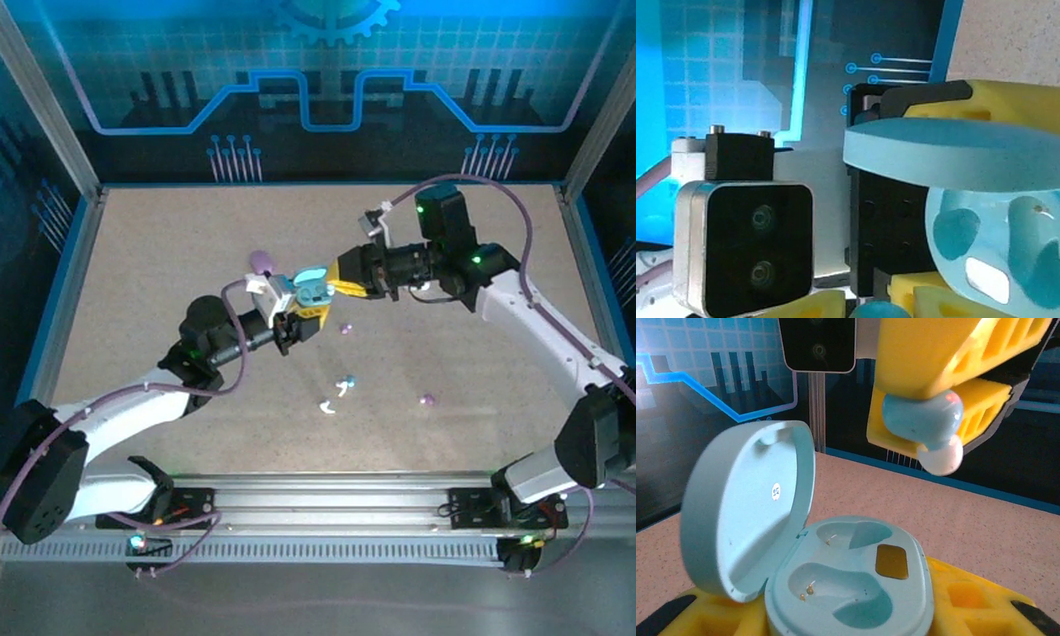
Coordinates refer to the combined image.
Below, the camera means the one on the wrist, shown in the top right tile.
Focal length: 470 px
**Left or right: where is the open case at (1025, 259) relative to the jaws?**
Right

